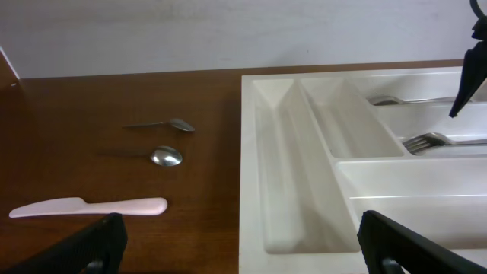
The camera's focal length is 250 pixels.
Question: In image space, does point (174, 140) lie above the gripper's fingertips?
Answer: Yes.

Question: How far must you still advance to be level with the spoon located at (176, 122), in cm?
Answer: Estimated 28.7 cm.

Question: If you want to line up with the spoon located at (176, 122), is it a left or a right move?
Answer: I'd say left.

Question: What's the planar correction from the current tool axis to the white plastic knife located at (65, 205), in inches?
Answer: It's 8.0 in left and 4.8 in down in the gripper's frame.

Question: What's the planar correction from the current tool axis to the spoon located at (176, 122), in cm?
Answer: The alignment correction needed for the spoon located at (176, 122) in the gripper frame is 10.5 cm left and 7.6 cm down.

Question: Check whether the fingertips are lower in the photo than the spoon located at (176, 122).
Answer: Yes.

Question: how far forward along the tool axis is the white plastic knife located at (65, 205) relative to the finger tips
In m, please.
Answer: That'd be 0.145 m.

